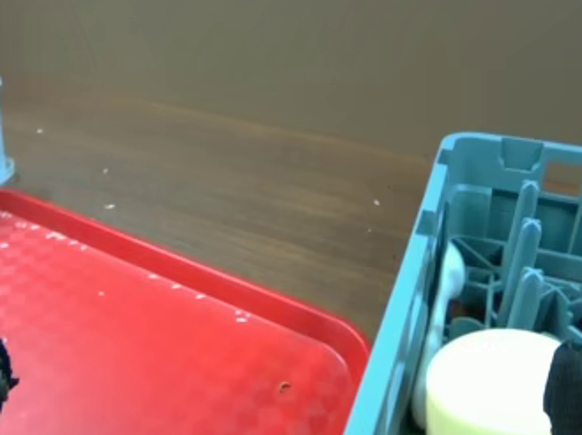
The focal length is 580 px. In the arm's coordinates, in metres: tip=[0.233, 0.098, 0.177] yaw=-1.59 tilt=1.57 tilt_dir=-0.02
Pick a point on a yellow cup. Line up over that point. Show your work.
Yellow cup: pixel (501, 400)
Spot straight below the gripper: below the picture
Gap right in the picture ~ 0.079 m
Gap up in the picture ~ 0.072 m
Picture right, in the arm's axes = (cos(yaw), sin(yaw)) = (cos(-1.59), sin(-1.59)) = (-0.019, -1.000)
Picture up, in the arm's axes = (-sin(yaw), cos(yaw)) = (1.000, -0.019)
Move = gap right * picture right + gap up * picture up = 0.079 * (-0.019, -1.000) + 0.072 * (1.000, -0.019) = (0.070, -0.080) m
Target = tip + move = (0.233, 0.098) + (0.070, -0.080) = (0.303, 0.018) m
Distance to move = sqrt(0.070**2 + (-0.080)**2) = 0.106 m
Lined up already (within 0.02 m)? 0.106 >= 0.02, so no
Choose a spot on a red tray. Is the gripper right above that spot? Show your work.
Red tray: pixel (69, 320)
Spot straight below the gripper: below the picture
Gap right in the picture ~ -0.135 m
Gap up in the picture ~ 0.227 m
Picture right, in the arm's axes = (cos(yaw), sin(yaw)) = (cos(-1.59), sin(-1.59)) = (-0.019, -1.000)
Picture up, in the arm's axes = (-sin(yaw), cos(yaw)) = (1.000, -0.019)
Move = gap right * picture right + gap up * picture up = -0.135 * (-0.019, -1.000) + 0.227 * (1.000, -0.019) = (0.230, 0.131) m
Target = tip + move = (0.233, 0.098) + (0.230, 0.131) = (0.463, 0.229) m
Distance to move = sqrt(0.230**2 + 0.131**2) = 0.265 m
Lined up (within 0.02 m)? 0.265 >= 0.02, so no
